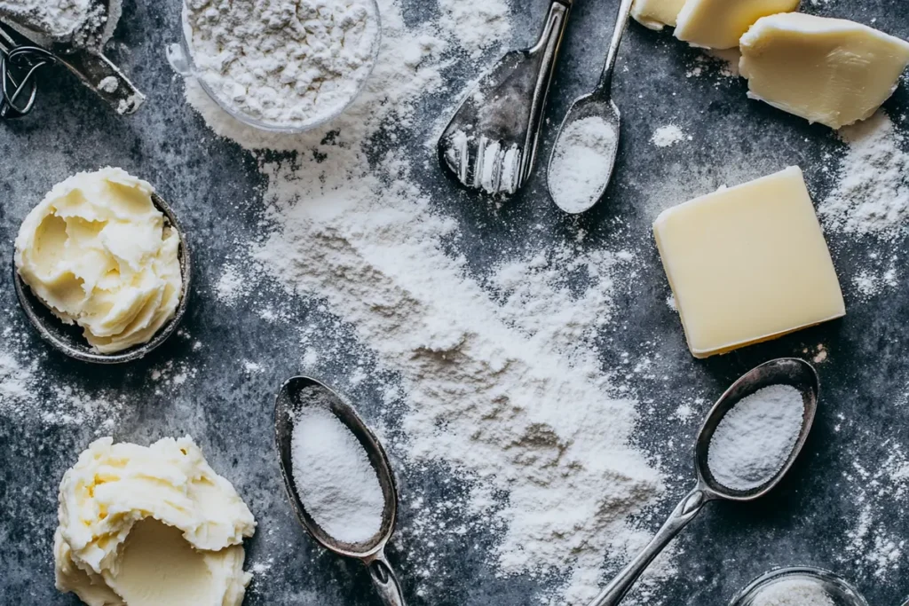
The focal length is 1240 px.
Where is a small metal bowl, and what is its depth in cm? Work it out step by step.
Position in the image: (75, 334)
Endpoints: (42, 337), (191, 271)
Span in pixels = √((191 − 42)² + (337 − 271)²) = 163 px
Actual span ≈ 6.4 cm
Distance from the camera = focal length × actual span / span in pixels = 1240 × 6.4 / 163 = 48.7 cm
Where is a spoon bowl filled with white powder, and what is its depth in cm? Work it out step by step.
Position in the image: (757, 428)
Endpoints: (715, 491), (804, 362)
Span in pixels = √((804 − 715)² + (491 − 362)²) = 157 px
Actual span ≈ 6.2 cm
Distance from the camera = focal length × actual span / span in pixels = 1240 × 6.2 / 157 = 49.0 cm
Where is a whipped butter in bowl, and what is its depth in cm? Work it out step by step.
Position in the image: (102, 267)
Endpoints: (89, 173), (116, 362)
Span in pixels = √((116 − 89)² + (362 − 173)²) = 191 px
Actual span ≈ 7.4 cm
Distance from the camera = focal length × actual span / span in pixels = 1240 × 7.4 / 191 = 48.0 cm
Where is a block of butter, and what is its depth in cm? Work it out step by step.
Position in the image: (748, 263)
Endpoints: (674, 293), (823, 234)
Span in pixels = √((823 − 674)² + (293 − 234)²) = 160 px
Actual span ≈ 6.2 cm
Distance from the camera = focal length × actual span / span in pixels = 1240 × 6.2 / 160 = 48.0 cm
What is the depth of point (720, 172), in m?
0.50
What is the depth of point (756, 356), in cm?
50.1
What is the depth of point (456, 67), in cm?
50.3
